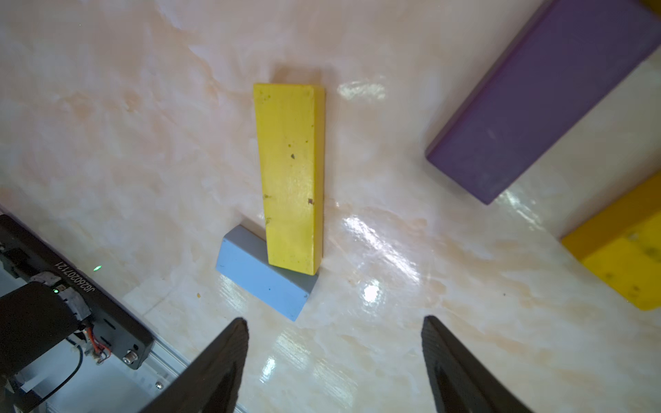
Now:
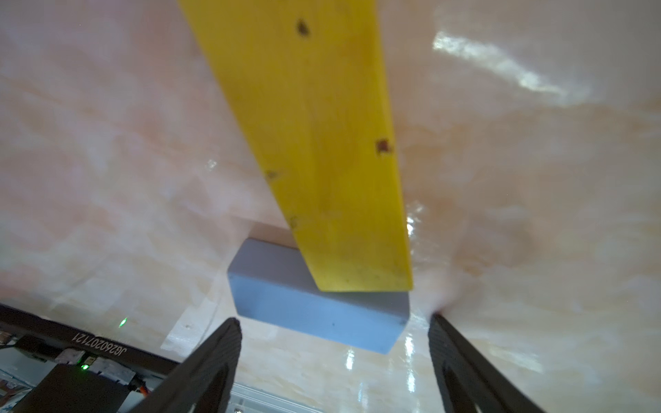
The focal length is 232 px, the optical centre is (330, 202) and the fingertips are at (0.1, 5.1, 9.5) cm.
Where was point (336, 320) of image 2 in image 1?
[272, 286]
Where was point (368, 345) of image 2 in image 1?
[283, 310]
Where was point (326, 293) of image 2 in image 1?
[271, 266]
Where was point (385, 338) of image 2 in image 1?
[295, 307]
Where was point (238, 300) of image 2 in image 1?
[219, 258]
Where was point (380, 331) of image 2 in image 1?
[293, 299]
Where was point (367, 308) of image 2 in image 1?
[290, 281]
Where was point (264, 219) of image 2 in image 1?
[252, 217]
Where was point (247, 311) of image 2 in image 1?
[221, 267]
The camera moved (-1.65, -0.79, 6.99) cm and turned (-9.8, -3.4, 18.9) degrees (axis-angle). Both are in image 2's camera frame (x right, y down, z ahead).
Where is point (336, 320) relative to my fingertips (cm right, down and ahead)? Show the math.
Match in image 1: (272, 286)
Lens distortion: small
Corrected for the turn = (272, 286) rotated by (9.8, 3.4, -18.9) degrees = (311, 254)
Parallax in y = 254 − 320 = -66 px
Pixels from centre = 254 − 202 = 52 px
Depth = (focal length × move down − pixels from centre × move ahead) ÷ parallax = (232 × (-0.79) − 52 × 6.99) ÷ (-66) = (-183.28 − 363.48) ÷ (-66) = -546.76 ÷ (-66) = 8.3 cm
Right of the camera ≈ 0.2 cm
Down from the camera ≈ 4.0 cm
From the fingertips = (right, down, depth) − fingertips = (0.2, 4.0, 8.3) − (0.1, 5.1, 9.5) = (0.1, -1.1, -1.2) cm
If I closed now, would that point be between the fingertips? maybe
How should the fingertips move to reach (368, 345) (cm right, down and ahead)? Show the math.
Match in image 1: (283, 310)
Lens distortion: small
Corrected for the turn = (283, 310) rotated by (9.8, 3.4, -18.9) degrees = (328, 271)
Parallax in y = 271 − 345 = -74 px
Pixels from centre = 271 − 202 = 69 px
Depth = (focal length × move down − pixels from centre × move ahead) ÷ parallax = (232 × (-0.79) − 69 × 6.99) ÷ (-74) = (-183.28 − 482.31) ÷ (-74) = -665.59 ÷ (-74) = 9.0 cm
Right of the camera ≈ 1.5 cm
Down from the camera ≈ 5.2 cm
From the fingertips = (right, down, depth) − fingertips = (1.5, 5.2, 9.0) − (0.1, 5.1, 9.5) = (1.4, 0.1, -0.5) cm
If I closed now, would that point be between the fingertips? yes
